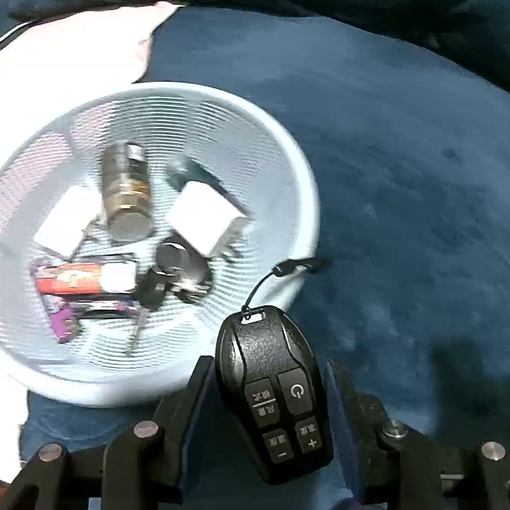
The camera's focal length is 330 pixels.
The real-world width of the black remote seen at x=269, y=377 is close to 3.3 cm.
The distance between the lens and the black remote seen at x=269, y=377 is 10.9 cm.
